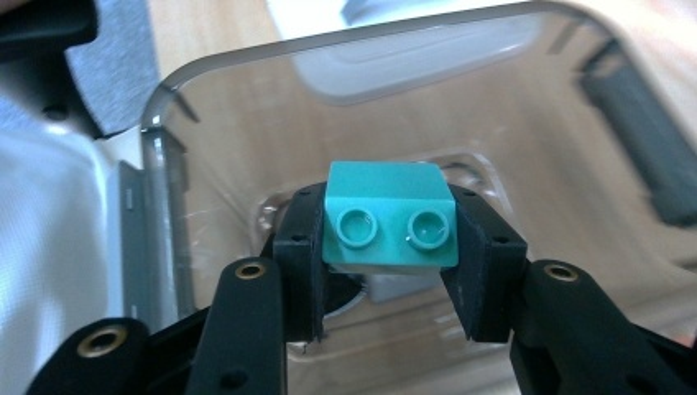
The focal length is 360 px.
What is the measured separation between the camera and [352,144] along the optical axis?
0.985 feet

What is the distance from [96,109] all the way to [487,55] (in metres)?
1.106

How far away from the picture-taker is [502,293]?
0.250ft

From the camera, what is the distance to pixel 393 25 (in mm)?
182

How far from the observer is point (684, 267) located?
0.271 meters

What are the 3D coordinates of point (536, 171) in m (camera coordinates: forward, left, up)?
(0.296, -0.157, 0.021)

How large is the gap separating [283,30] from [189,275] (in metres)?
0.272

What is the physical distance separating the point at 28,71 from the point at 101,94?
770 millimetres

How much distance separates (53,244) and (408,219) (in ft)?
0.861

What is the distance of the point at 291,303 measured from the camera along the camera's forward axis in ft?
0.251

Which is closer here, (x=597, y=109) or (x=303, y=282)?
(x=303, y=282)

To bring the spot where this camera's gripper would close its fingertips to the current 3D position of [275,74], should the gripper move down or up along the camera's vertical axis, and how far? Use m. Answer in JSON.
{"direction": "up", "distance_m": 0.068}

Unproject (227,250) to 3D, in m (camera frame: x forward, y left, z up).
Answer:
(0.264, 0.089, -0.040)

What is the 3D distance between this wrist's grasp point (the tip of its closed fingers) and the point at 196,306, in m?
0.090

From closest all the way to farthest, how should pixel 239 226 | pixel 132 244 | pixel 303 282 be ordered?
pixel 303 282 → pixel 132 244 → pixel 239 226

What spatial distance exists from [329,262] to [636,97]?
18.3 cm

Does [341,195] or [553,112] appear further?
[553,112]

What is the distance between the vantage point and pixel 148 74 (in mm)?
1078

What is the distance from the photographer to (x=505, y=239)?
0.076 metres

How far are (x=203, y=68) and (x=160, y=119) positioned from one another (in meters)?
0.032

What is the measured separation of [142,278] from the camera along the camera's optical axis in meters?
0.144

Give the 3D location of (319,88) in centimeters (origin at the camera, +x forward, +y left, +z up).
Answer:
(31.4, 2.5, 9.6)

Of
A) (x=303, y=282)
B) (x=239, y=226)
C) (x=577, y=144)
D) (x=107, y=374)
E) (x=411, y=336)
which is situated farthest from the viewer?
(x=577, y=144)

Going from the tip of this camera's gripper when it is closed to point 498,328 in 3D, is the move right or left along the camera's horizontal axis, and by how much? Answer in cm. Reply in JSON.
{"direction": "right", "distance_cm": 2.5}

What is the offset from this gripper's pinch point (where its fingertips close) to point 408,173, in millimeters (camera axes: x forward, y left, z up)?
(4, -11, 14)

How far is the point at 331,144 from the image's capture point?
30.0 centimetres

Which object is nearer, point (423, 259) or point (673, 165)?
point (423, 259)
